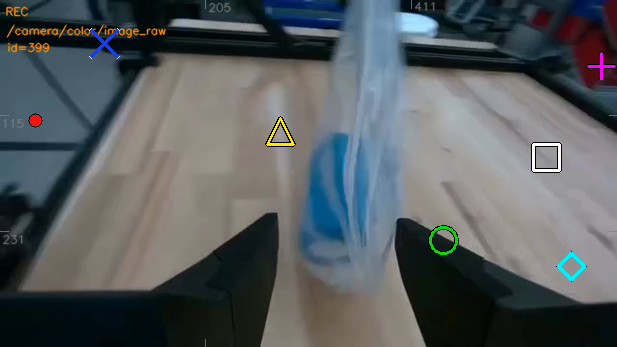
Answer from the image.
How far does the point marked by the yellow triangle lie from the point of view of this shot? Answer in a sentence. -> The point marked by the yellow triangle is at a depth of 381 mm.
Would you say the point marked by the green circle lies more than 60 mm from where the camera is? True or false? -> True.
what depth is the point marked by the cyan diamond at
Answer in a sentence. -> The camera is separated from the point marked by the cyan diamond by 278 mm.
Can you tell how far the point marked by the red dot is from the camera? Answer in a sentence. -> From the look of it, the point marked by the red dot is 1629 mm from the camera.
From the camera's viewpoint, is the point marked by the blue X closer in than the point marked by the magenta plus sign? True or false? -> True.
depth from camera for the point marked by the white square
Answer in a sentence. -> The picture puts the point marked by the white square at a depth of 408 mm.
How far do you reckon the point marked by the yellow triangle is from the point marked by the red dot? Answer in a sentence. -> The direct distance between the point marked by the yellow triangle and the point marked by the red dot works out to 1901 mm.
